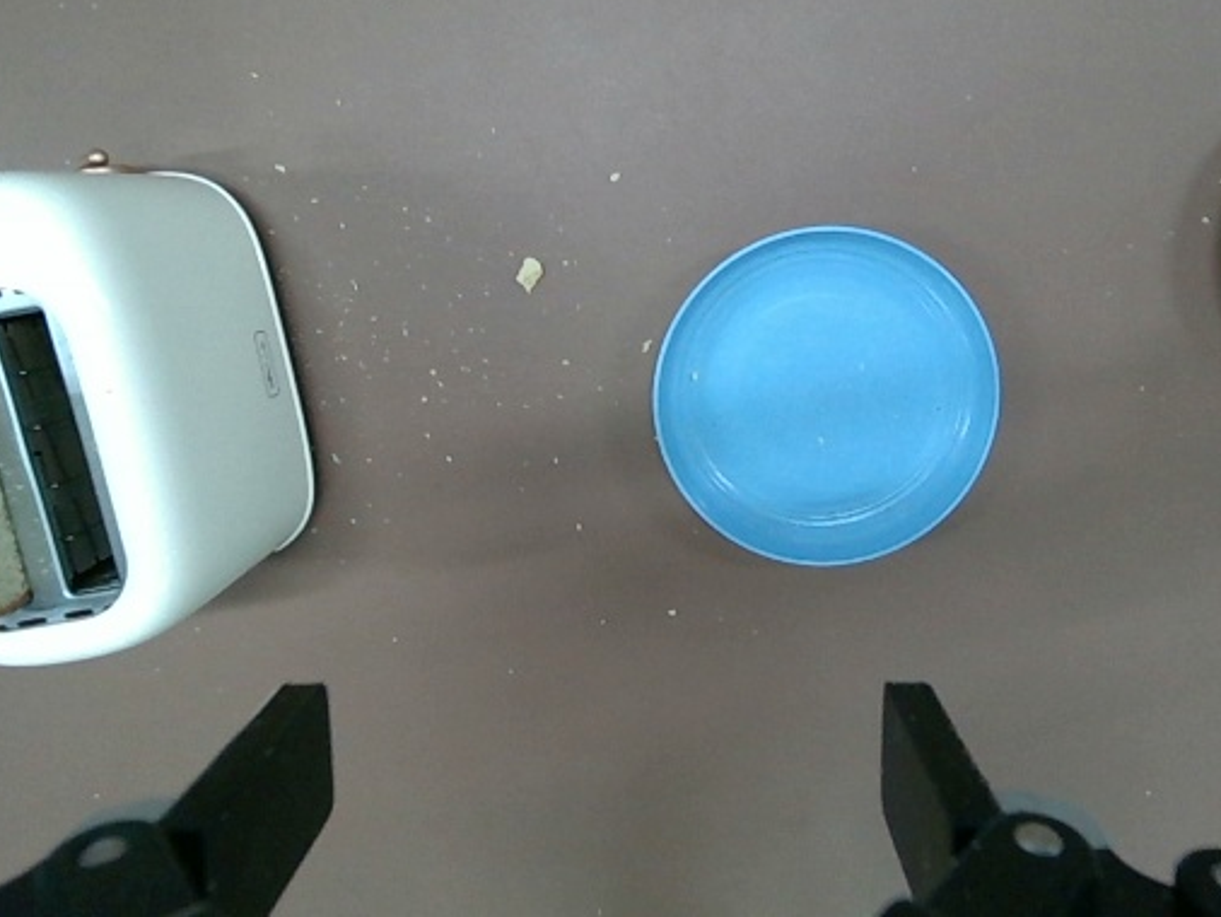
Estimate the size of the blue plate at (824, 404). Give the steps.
Physical size ≈ 19.7 cm
Edges: (655, 395), (997, 395)
Apparent size = 997 - 655 = 342 px
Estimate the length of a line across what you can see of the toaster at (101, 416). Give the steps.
Physical size ≈ 21.1 cm
Edges: (45, 174), (153, 637)
Apparent size = sqrt((153 - 45)^2 + (637 - 174)^2) = 475 px
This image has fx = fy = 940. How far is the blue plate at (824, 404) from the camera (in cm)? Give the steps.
Depth = focal length * physical size / apparent size = 940 * 19.7 / 342 = 54.1 cm
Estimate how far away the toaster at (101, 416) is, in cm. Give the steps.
Depth = focal length * physical size / apparent size = 940 * 21.1 / 475 = 41.8 cm
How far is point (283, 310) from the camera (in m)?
0.556
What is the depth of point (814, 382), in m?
0.552
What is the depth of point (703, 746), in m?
0.594
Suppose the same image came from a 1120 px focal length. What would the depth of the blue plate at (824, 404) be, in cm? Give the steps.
Depth = focal length * physical size / apparent size = 1120 * 19.7 / 342 = 64.5 cm
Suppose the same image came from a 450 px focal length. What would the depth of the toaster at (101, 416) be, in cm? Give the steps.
Depth = focal length * physical size / apparent size = 450 * 21.1 / 475 = 20.0 cm
